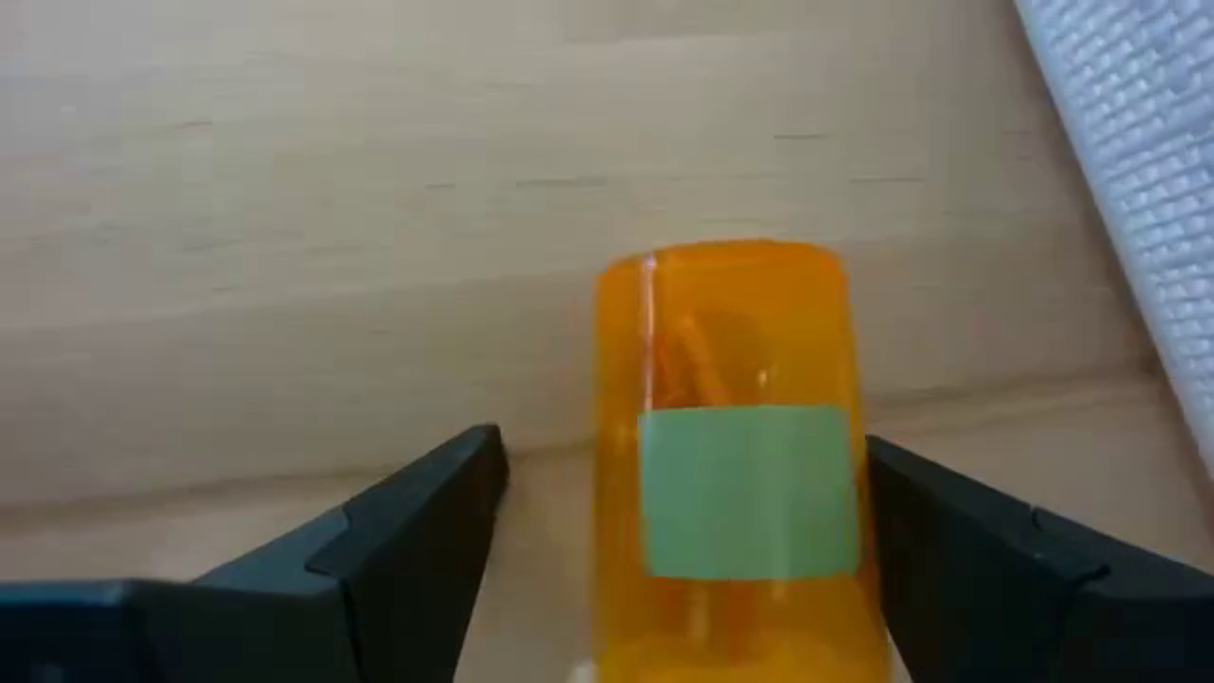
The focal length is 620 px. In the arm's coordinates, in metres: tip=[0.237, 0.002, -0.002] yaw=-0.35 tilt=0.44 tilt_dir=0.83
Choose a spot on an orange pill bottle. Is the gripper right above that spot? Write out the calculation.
Orange pill bottle: pixel (731, 456)
Going straight down, the gripper lands at: (669, 454)
Gap right in the picture ≈ 0.001 m
Gap up in the picture ≈ 0.004 m
Picture right, in the arm's axes = (cos(yaw), sin(yaw)) = (cos(-0.35), sin(-0.35)) = (0.939, -0.343)
Picture up, in the arm's axes = (-sin(yaw), cos(yaw)) = (0.343, 0.939)
Move = gap right × picture right + gap up × picture up = 0.001 × (0.939, -0.343) + 0.004 × (0.343, 0.939) = (0.002, 0.003) m
New position = tip + move = (0.237, 0.002) + (0.002, 0.003) = (0.239, 0.005) m
Length of the move = √(0.002² + 0.003²) = 0.004 m
Lined up (within 0.02 m)? 0.004 < 0.02, so yes
